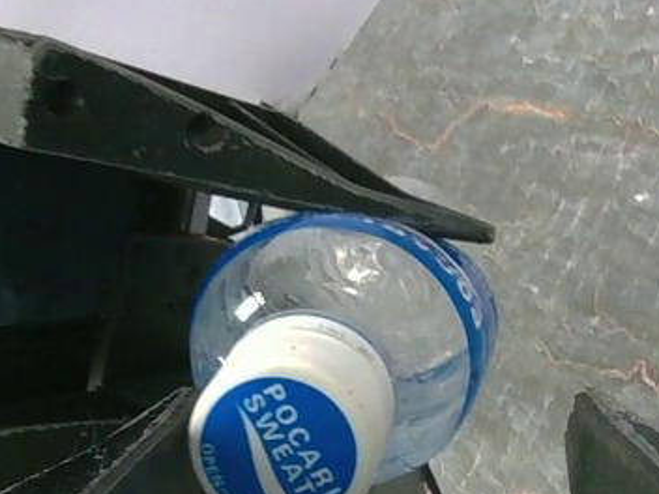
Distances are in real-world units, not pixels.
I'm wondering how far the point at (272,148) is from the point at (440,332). 6.2 cm.
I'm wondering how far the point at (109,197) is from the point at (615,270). 22.8 cm.
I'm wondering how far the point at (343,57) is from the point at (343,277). 53.0 cm.
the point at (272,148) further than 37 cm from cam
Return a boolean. False
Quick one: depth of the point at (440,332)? 16.0 cm.
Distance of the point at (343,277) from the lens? 16.1 cm.
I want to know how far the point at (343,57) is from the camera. 66.7 cm.
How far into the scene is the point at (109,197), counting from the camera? 20.0 cm.
